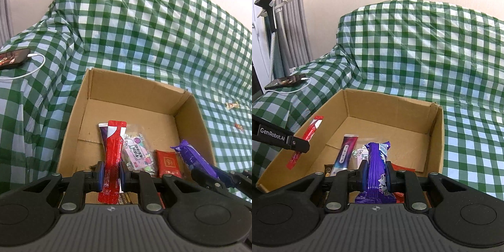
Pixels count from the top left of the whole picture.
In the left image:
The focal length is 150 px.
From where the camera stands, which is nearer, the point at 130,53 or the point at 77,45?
the point at 77,45

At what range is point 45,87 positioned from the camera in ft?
1.000

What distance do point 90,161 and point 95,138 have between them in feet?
0.191

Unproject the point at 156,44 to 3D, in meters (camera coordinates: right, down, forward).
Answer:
(0.134, -0.336, 0.520)

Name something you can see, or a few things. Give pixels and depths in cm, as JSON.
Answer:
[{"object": "open cardboard box", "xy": [132, 91], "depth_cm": 36.9}, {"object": "pink candy bag", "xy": [137, 153], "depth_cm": 31.6}, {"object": "phone", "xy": [0, 62], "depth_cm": 20.6}, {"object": "long red stick packet", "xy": [114, 153], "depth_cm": 15.9}]

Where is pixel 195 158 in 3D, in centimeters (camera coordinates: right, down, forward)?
(9.8, 4.5, 18.2)

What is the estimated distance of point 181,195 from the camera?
0.219 ft

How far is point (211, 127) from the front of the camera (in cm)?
49.9

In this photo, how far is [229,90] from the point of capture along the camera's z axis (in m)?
0.663

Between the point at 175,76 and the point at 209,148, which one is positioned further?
the point at 175,76

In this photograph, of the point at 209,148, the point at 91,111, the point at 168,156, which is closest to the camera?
the point at 209,148

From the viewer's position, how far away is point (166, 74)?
58.9 centimetres

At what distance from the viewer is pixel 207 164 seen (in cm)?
17.0

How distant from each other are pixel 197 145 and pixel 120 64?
0.437 m

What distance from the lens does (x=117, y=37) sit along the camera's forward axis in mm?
492

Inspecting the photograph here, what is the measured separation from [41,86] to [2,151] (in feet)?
0.587

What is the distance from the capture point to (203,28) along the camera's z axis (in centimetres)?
46.0

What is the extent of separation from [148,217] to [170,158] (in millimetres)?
293
